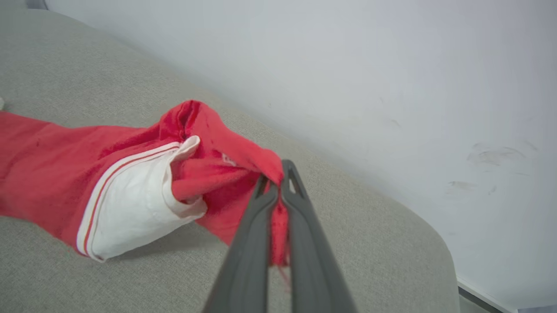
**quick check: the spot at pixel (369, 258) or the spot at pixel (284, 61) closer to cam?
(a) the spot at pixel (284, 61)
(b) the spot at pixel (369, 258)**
b

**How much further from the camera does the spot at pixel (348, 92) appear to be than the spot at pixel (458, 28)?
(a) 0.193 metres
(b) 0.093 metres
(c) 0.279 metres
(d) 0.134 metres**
d

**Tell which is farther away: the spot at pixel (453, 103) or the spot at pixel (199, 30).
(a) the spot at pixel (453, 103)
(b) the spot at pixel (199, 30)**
b

